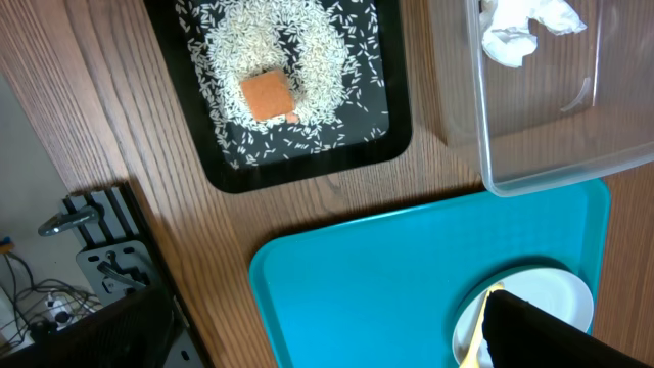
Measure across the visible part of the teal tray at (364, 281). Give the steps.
Actual size ≈ 41.6 cm
Edges: (264, 323), (603, 250)
Size in the image = sqrt((603 - 264)^2 + (323 - 250)^2) = 347 px
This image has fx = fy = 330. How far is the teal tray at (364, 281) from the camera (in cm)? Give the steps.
Distance from the camera = focal length * actual size / size in the image = 330 * 41.6 / 347 = 39.6 cm
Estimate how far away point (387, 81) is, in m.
0.310
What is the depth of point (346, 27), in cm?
29.0
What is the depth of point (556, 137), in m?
0.353
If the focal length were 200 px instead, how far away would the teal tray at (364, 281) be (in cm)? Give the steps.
Distance from the camera = focal length * actual size / size in the image = 200 * 41.6 / 347 = 24.0 cm
